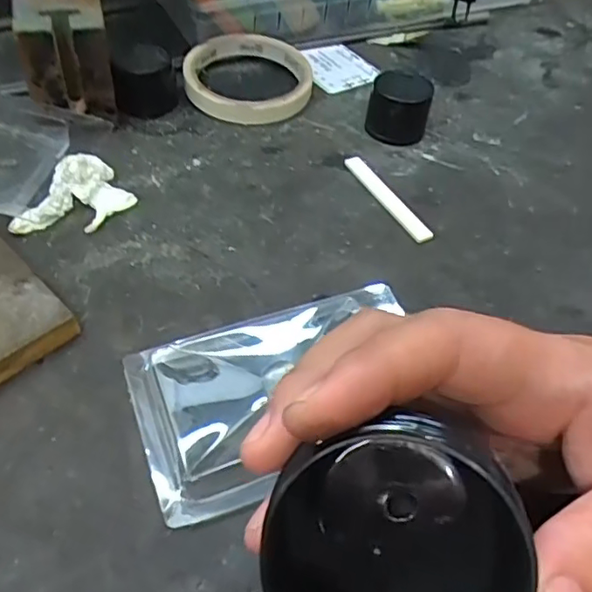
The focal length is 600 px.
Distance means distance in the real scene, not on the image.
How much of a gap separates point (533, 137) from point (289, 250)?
8.24 inches

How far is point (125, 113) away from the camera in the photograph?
0.408 meters

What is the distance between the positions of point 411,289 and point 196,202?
136 millimetres

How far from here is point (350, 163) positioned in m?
0.384

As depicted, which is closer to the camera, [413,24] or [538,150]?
[538,150]

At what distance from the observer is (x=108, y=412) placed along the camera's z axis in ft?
0.852

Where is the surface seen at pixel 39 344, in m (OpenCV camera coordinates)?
(-0.116, 0.022, 0.271)

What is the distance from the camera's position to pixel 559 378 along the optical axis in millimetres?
172

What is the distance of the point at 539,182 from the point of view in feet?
1.269

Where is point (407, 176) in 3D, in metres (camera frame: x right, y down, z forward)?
(0.071, -0.076, 0.382)

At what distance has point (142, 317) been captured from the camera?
0.970 feet

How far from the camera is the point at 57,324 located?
27.3 cm

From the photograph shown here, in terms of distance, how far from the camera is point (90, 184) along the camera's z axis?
347 millimetres

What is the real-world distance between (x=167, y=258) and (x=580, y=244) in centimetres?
23.8

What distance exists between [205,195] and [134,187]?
4.3cm

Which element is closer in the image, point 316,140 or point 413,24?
point 316,140

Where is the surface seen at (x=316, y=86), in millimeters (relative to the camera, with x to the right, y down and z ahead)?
(15, -158, 451)

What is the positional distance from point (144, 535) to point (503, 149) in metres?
0.328

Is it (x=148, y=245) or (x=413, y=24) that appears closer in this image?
(x=148, y=245)

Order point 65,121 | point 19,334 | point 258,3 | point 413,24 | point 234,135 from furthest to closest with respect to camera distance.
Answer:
point 413,24 > point 258,3 > point 234,135 > point 65,121 > point 19,334

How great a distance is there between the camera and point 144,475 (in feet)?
0.792

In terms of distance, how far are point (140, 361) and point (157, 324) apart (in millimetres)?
28

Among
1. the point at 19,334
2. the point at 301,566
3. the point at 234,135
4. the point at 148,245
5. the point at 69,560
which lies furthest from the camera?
the point at 234,135
